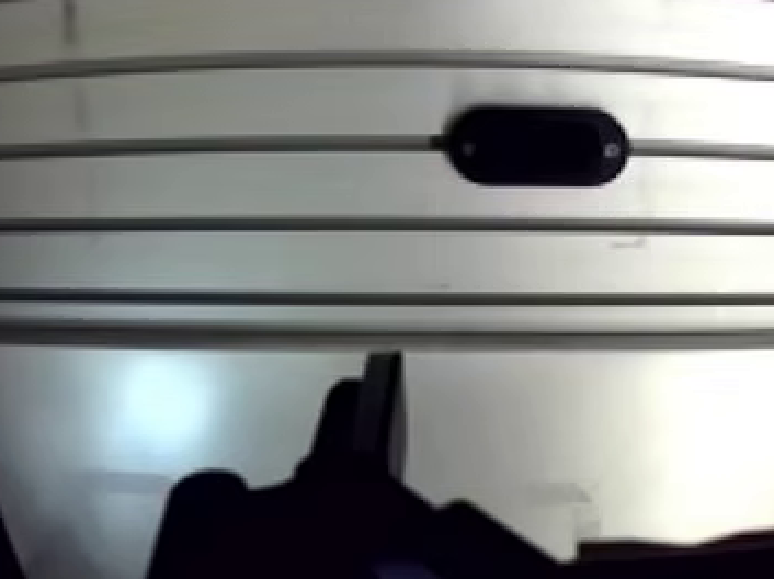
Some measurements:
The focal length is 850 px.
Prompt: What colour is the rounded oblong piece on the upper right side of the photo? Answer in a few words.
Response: Black

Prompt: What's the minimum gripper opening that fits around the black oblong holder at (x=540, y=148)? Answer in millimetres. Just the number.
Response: 45

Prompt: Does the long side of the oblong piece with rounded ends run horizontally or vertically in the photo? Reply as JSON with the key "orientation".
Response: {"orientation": "horizontal"}

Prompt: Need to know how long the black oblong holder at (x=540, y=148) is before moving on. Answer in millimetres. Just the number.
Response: 112

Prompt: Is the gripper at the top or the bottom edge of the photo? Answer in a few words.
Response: At the bottom

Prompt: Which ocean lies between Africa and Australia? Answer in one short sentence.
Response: The Indian Ocean lies between Africa and Australia.

